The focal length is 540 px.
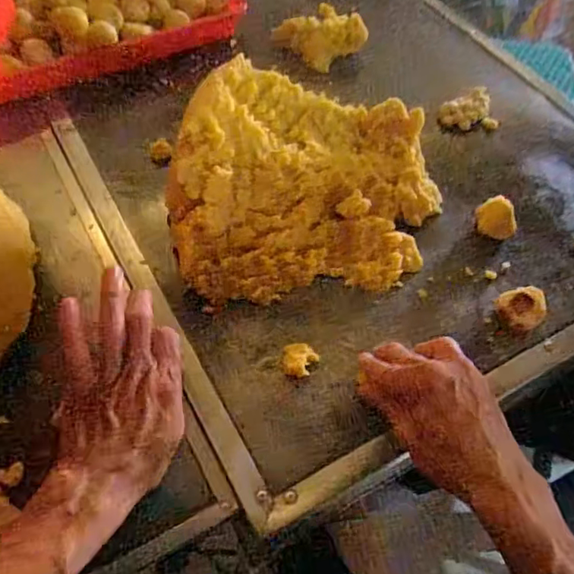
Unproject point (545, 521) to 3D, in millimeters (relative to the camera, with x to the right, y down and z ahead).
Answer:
(165, 150, 345)

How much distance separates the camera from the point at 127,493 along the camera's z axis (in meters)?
0.37

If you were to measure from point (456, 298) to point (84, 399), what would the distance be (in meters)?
0.35

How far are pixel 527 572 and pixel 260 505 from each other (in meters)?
0.19

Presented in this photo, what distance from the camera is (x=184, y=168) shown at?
478mm

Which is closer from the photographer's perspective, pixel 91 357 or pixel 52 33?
pixel 91 357

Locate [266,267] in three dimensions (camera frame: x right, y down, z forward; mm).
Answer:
(-20, -18, 514)

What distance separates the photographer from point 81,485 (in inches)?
13.95

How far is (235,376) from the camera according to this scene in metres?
0.47

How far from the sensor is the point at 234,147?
1.628 feet

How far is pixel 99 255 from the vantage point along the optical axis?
534 millimetres

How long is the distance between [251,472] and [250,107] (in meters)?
0.33

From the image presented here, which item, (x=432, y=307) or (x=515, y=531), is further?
(x=432, y=307)

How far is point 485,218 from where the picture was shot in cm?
56.7

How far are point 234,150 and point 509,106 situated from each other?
40.9 cm

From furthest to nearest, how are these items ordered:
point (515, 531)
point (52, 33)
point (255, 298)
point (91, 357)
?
point (52, 33) > point (255, 298) > point (91, 357) > point (515, 531)

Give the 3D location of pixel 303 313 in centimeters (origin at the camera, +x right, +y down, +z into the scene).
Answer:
(1.5, 2.5, 50.8)

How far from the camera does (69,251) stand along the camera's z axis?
0.53 meters

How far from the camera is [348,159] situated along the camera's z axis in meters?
0.56

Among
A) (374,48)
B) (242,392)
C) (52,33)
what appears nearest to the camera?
(242,392)

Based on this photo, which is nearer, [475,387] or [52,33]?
[475,387]

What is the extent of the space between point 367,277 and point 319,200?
0.09 meters

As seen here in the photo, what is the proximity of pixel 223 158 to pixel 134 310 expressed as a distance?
0.17 m
